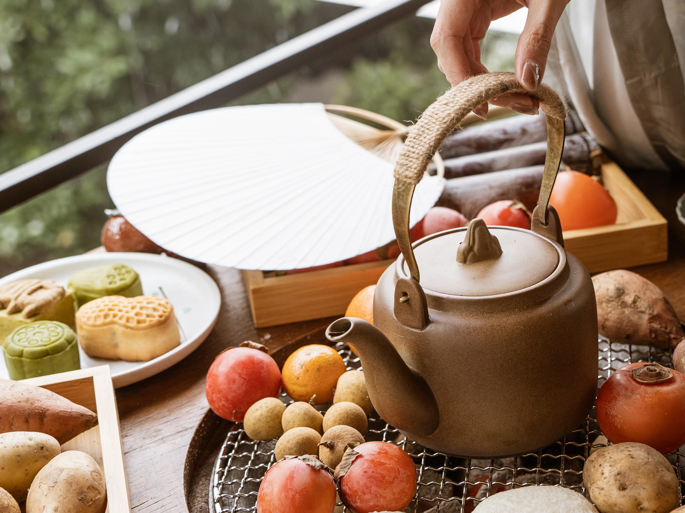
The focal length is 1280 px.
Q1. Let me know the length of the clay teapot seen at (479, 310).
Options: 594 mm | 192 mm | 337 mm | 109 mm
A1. 192 mm

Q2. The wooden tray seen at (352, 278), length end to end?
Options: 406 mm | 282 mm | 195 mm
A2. 282 mm

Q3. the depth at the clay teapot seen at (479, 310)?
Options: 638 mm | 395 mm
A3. 638 mm

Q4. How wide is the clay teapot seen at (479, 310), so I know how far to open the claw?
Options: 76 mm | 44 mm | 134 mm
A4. 134 mm

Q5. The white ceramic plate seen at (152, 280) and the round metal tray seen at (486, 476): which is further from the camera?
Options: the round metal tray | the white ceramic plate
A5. the white ceramic plate

